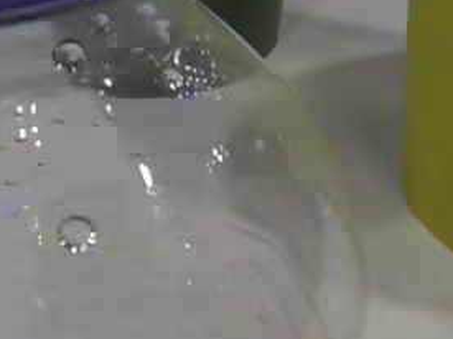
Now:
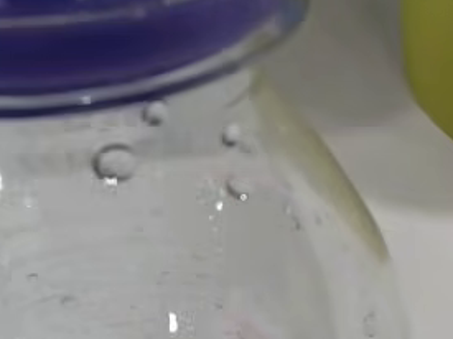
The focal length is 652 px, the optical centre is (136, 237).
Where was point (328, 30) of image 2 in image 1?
[330, 145]
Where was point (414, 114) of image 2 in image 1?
[411, 224]
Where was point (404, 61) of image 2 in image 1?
[403, 179]
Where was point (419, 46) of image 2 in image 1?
[421, 151]
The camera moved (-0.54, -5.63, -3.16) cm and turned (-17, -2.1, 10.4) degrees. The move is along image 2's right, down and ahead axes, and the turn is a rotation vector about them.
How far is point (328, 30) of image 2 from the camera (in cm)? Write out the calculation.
Match in image 1: (330, 145)
Lens distortion: small
Corrected for the turn = (330, 145) rotated by (17, 2.1, -10.4) degrees = (337, -111)
Shift in y = -111 - 30 = -141 px
Pixels from centre = -111 - 237 = -348 px
Depth = (focal length · move down - pixels from centre · move ahead) / shift = (652 · (-5.63) - (-348) · (-3.16)) / (-141) = (-3670.76 - 1099.68) / (-141) = -4770.44 / (-141) = 33.8 cm
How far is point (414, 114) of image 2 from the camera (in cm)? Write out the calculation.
Match in image 1: (411, 224)
Lens distortion: small
Corrected for the turn = (411, 224) rotated by (17, 2.1, -10.4) degrees = (433, -35)
Shift in y = -35 - 114 = -149 px
Pixels from centre = -35 - 237 = -272 px
Depth = (focal length · move down - pixels from centre · move ahead) / shift = (652 · (-5.63) - (-272) · (-3.16)) / (-149) = (-3670.76 - 859.52) / (-149) = -4530.28 / (-149) = 30.4 cm
